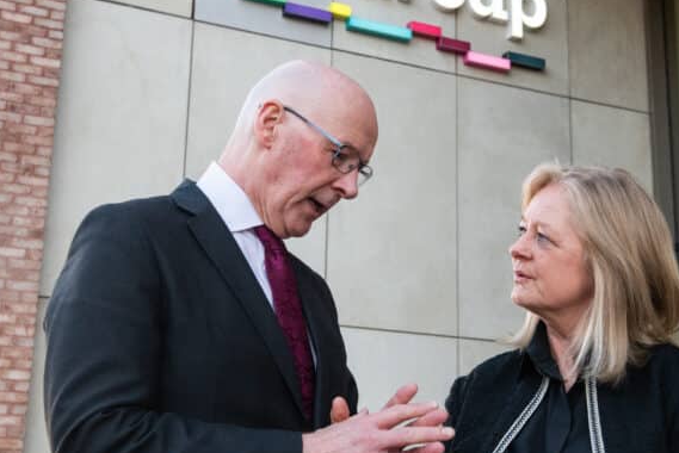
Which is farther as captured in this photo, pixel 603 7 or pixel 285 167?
pixel 603 7

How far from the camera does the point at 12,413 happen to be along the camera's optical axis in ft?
23.8

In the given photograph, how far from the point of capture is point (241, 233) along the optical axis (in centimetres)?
225

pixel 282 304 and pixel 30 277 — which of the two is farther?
pixel 30 277

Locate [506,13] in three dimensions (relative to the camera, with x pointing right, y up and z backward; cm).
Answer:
(157, 201, -978)

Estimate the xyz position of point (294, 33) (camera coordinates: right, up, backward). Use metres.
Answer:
(-0.39, 1.65, -8.94)

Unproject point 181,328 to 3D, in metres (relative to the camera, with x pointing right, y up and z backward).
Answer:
(-0.29, -0.19, -1.96)

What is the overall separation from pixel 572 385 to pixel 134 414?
4.04 ft

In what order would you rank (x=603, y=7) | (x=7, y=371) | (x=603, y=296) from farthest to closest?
(x=603, y=7) > (x=7, y=371) > (x=603, y=296)

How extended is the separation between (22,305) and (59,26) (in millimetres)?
2154

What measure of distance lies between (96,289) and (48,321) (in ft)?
0.40

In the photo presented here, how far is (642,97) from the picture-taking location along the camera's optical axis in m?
10.3

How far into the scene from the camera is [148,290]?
1.94 meters

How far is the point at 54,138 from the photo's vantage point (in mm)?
7919

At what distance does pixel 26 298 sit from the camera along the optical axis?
7.44 meters

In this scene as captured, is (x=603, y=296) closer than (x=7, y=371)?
Yes

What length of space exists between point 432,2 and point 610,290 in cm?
731

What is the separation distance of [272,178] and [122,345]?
22.3 inches

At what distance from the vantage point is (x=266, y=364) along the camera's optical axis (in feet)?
6.65

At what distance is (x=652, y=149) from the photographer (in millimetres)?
10160

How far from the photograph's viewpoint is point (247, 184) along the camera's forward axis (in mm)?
2269

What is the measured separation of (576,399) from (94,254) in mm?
1269

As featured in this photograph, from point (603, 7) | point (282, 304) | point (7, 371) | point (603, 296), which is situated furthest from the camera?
point (603, 7)
